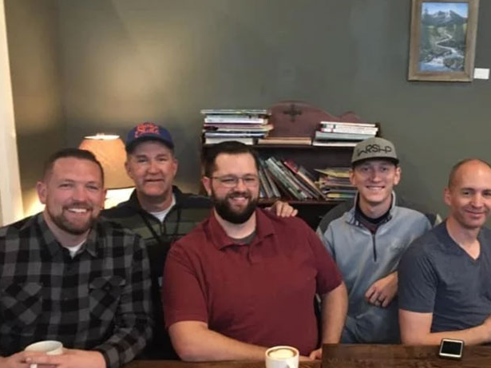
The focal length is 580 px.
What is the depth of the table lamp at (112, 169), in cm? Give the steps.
Endpoints: (96, 133), (125, 200)
Physical size ≈ 34.8 cm
Size in the image = √((125 − 96)² + (200 − 133)²) = 73 px
Depth = focal length × physical size ÷ size in the image = 580 × 34.8 ÷ 73 = 276.5 cm
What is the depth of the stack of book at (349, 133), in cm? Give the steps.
Endpoints: (314, 132), (377, 134)
Physical size ≈ 32.5 cm
Size in the image = √((377 − 314)² + (134 − 132)²) = 63 px
Depth = focal length × physical size ÷ size in the image = 580 × 32.5 ÷ 63 = 299.2 cm
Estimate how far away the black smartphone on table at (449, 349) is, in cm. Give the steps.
Endpoints: (438, 349), (463, 349)
Physical size ≈ 6.4 cm
Size in the image = 463 − 438 = 25 px
Depth = focal length × physical size ÷ size in the image = 580 × 6.4 ÷ 25 = 148.5 cm
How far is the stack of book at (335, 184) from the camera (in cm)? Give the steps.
Endpoints: (318, 186), (354, 187)
Physical size ≈ 18.5 cm
Size in the image = √((354 − 318)² + (187 − 186)²) = 36 px
Depth = focal length × physical size ÷ size in the image = 580 × 18.5 ÷ 36 = 298.1 cm
